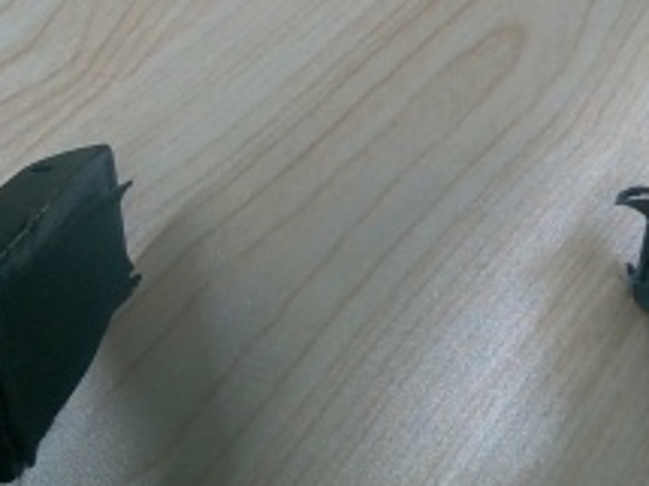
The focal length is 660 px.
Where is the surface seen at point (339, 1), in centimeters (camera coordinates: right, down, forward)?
(0.3, -4.6, 12.1)

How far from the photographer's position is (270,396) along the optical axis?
0.098 m

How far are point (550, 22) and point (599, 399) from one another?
2.67 inches

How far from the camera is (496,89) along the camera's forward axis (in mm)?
114

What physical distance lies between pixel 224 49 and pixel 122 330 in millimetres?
53

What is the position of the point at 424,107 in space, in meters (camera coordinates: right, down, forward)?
(0.017, -0.024, 0.113)

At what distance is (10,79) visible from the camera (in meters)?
0.115

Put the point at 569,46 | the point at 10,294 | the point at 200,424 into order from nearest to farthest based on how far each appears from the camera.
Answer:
the point at 10,294 → the point at 200,424 → the point at 569,46

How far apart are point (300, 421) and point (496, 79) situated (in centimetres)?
6.7

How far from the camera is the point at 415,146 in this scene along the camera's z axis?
0.111 metres

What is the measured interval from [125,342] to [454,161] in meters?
0.060

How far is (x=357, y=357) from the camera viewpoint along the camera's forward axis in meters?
0.100

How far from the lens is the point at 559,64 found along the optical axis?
11.6cm

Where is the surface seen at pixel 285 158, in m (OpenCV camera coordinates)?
(-0.007, -0.014, 0.110)

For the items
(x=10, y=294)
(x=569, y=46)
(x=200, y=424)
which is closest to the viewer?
(x=10, y=294)

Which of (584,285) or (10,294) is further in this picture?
(584,285)

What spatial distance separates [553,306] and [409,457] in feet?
0.105

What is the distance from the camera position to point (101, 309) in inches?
3.45

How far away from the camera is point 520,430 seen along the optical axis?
0.096 m

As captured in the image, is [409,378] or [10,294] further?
[409,378]

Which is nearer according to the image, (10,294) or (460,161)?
(10,294)

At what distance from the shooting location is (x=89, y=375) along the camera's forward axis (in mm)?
100

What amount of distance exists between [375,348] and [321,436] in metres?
0.015
